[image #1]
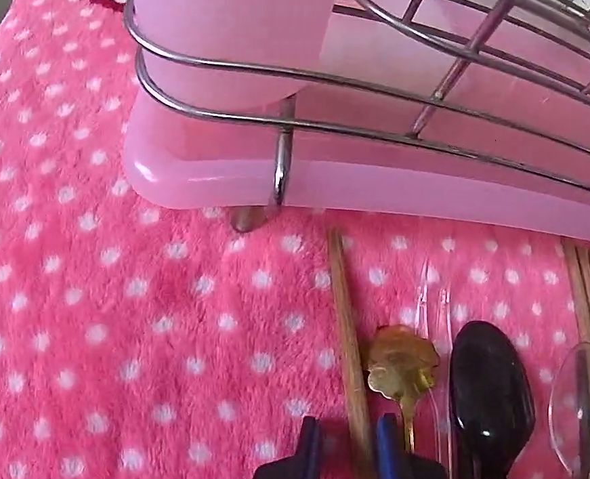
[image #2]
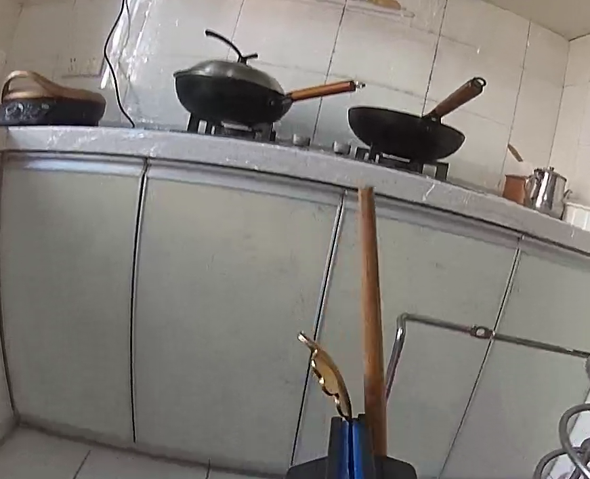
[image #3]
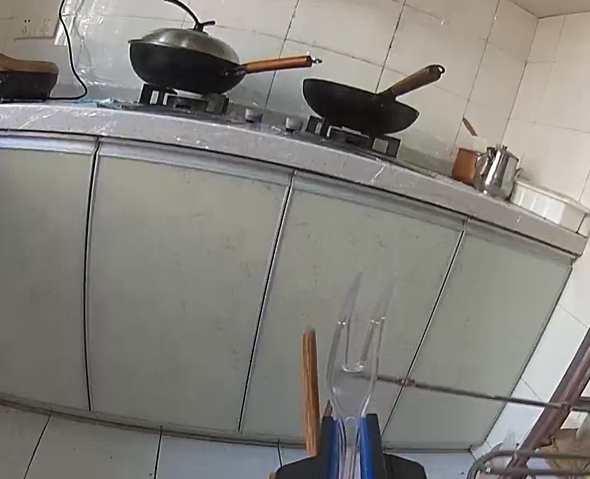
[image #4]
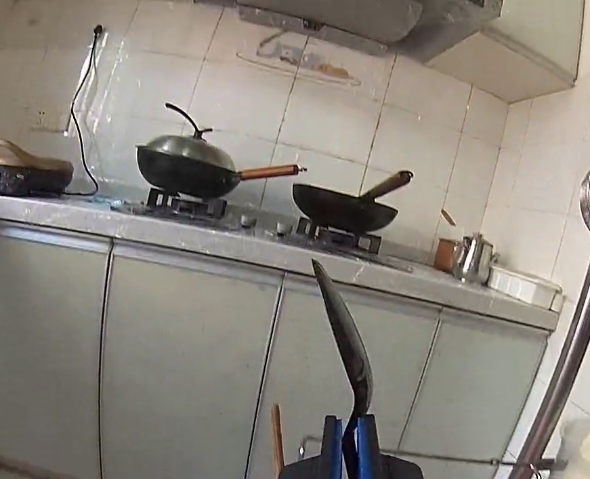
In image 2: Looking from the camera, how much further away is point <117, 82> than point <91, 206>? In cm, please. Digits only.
49.3
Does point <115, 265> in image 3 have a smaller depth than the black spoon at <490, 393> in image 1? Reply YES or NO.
NO
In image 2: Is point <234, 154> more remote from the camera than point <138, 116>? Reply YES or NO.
NO
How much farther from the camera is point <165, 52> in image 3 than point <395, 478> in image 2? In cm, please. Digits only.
81.1
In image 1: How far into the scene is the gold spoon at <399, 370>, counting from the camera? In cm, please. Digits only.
12.9
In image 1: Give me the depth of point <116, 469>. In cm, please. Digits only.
10.6
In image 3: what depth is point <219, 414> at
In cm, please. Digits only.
97.6
